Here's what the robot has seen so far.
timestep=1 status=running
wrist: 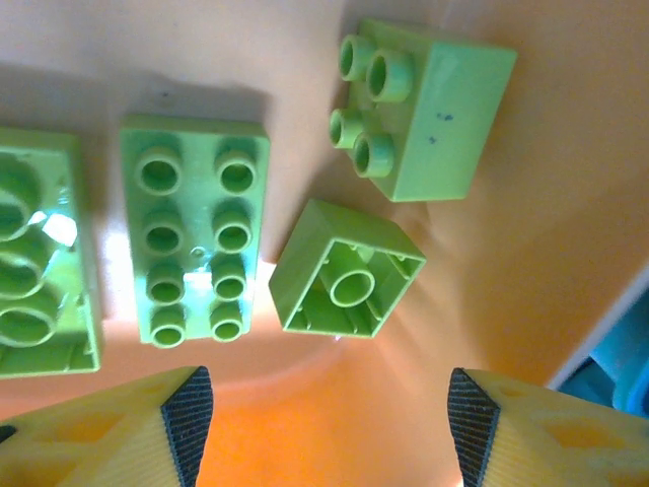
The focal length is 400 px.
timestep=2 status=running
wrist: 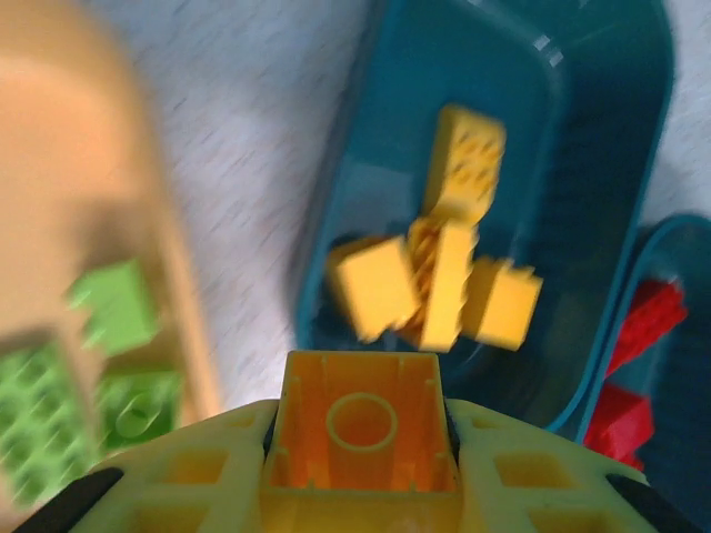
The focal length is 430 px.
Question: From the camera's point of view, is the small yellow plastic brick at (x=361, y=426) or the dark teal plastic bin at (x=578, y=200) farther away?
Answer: The dark teal plastic bin.

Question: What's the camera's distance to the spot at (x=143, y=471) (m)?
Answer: 0.063m.

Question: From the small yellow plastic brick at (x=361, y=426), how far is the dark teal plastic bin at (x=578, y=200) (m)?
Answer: 0.215m.

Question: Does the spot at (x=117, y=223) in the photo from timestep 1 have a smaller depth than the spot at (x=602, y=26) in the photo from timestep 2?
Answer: Yes.

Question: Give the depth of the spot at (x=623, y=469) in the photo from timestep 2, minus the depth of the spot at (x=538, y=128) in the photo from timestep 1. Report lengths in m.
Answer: -0.021m.

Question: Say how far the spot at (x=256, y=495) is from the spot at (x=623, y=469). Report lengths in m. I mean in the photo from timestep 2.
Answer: 0.054m.

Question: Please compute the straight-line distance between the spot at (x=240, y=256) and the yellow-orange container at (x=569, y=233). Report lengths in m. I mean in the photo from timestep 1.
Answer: 0.076m.

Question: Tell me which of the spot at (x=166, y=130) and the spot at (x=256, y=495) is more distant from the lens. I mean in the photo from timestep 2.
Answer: The spot at (x=166, y=130).

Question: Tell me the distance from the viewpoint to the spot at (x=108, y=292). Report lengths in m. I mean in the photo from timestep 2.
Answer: 0.161m.

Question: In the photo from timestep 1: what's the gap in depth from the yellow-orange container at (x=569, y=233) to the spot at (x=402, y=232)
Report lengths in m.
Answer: 0.037m.

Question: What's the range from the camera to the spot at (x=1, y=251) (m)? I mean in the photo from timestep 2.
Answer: 0.171m.

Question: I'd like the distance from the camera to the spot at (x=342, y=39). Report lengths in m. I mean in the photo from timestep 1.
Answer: 0.090m.

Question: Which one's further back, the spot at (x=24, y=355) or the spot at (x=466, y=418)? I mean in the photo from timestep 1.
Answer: The spot at (x=24, y=355).

